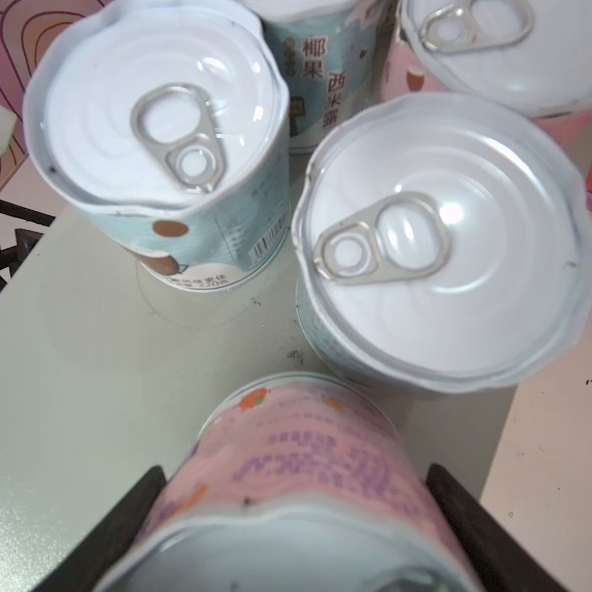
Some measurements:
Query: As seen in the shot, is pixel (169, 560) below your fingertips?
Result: yes
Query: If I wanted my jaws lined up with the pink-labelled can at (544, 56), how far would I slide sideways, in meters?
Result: right: 0.077 m
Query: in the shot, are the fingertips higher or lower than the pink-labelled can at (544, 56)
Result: lower
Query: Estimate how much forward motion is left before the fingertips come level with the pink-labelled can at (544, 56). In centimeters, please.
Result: ~5.4 cm
